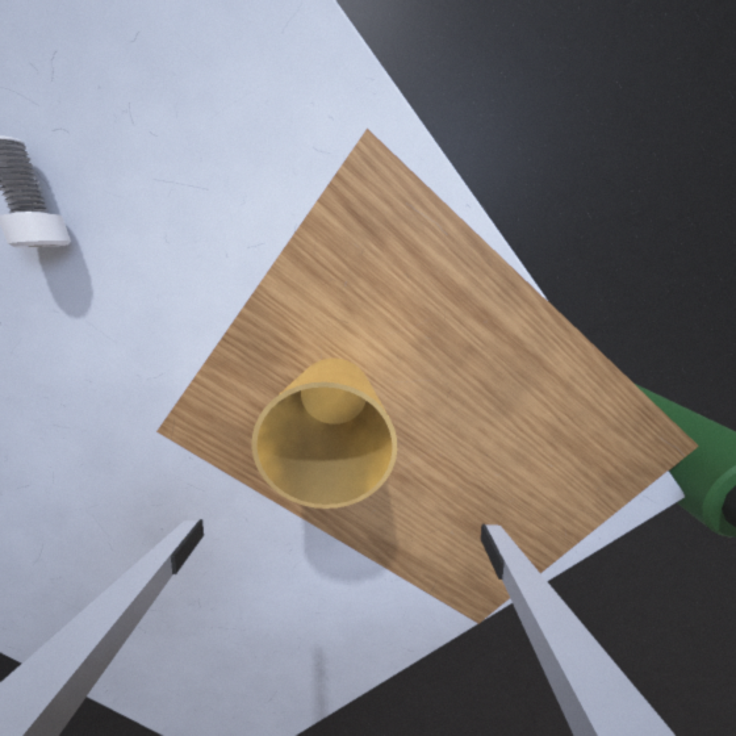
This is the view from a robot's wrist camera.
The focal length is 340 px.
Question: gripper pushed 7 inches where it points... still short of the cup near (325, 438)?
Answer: no

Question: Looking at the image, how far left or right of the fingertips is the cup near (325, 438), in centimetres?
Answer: 2.5 centimetres left, approximately.

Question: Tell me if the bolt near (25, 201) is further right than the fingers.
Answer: no

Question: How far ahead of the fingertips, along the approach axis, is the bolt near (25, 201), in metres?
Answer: Estimated 0.109 metres.

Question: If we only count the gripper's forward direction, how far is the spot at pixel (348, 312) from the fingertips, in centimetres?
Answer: About 14.9 centimetres, forward only.

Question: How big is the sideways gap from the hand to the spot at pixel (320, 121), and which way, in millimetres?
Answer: Maybe 22 millimetres left.

